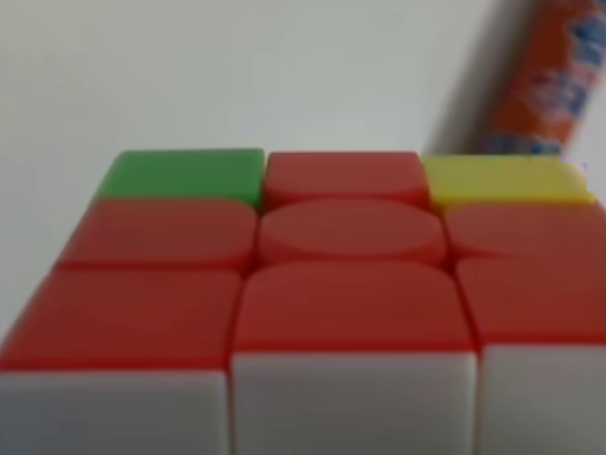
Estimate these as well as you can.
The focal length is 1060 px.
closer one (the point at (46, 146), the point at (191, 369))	the point at (191, 369)
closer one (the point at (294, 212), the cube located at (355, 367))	the cube located at (355, 367)
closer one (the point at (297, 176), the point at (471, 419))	the point at (471, 419)
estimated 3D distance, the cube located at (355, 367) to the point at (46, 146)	0.24 meters
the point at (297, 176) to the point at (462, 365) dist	0.04 meters
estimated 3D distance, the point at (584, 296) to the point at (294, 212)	0.03 meters
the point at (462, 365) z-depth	0.08 meters
